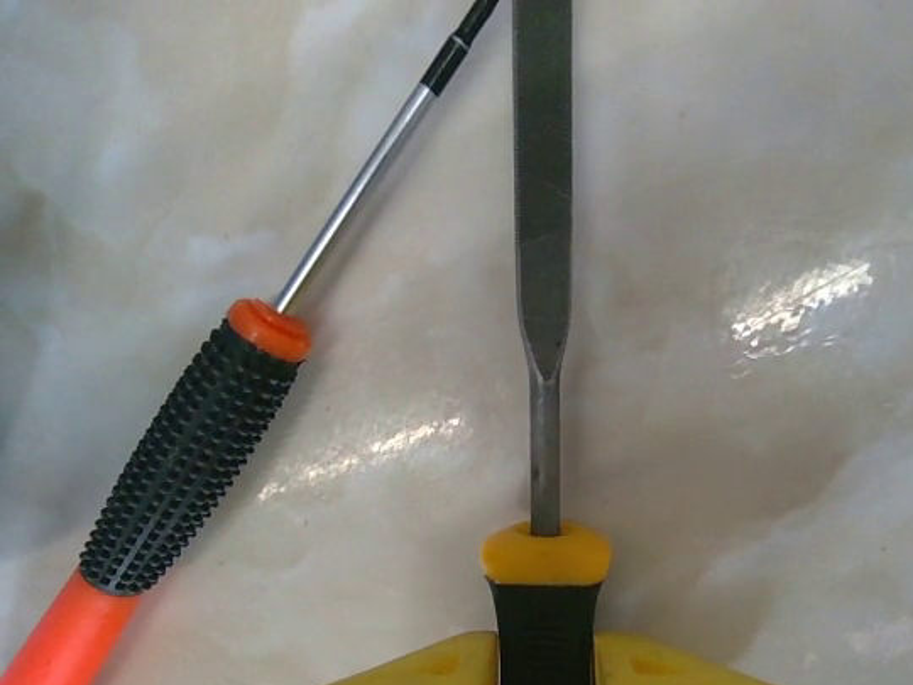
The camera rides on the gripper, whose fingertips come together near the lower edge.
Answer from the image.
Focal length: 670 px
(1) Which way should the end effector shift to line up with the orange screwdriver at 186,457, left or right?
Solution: left
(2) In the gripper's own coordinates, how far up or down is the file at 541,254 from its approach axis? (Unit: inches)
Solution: up by 2.1 inches
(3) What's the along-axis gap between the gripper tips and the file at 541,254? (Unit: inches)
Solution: 0.7 inches
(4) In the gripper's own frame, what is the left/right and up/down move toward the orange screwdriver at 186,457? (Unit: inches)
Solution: left by 1.9 inches / up by 1.1 inches
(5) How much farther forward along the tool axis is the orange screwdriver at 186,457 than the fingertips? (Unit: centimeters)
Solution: 0.8 centimeters
